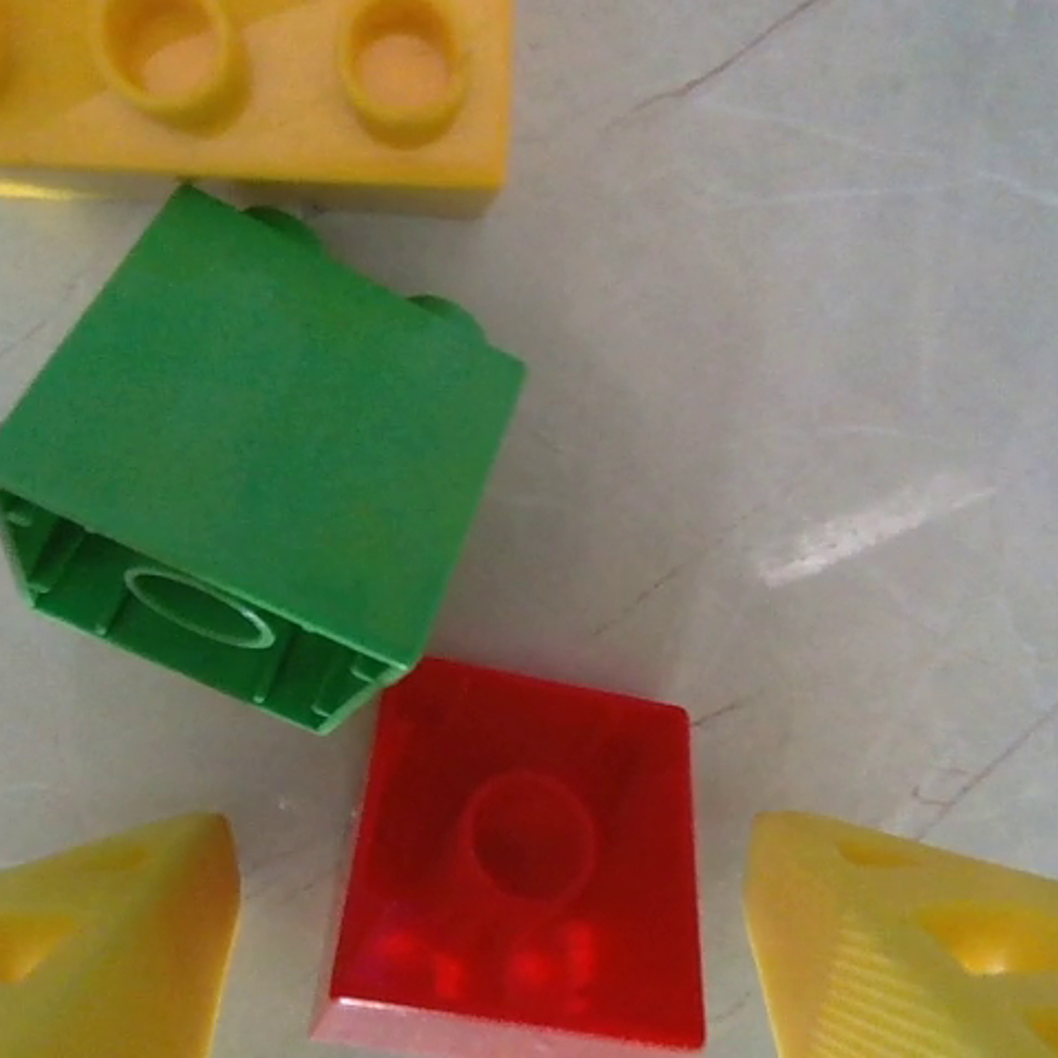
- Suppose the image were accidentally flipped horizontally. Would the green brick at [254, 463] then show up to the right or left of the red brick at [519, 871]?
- right
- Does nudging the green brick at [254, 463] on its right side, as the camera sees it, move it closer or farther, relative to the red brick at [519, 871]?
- farther
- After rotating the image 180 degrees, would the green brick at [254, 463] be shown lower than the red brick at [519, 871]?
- yes
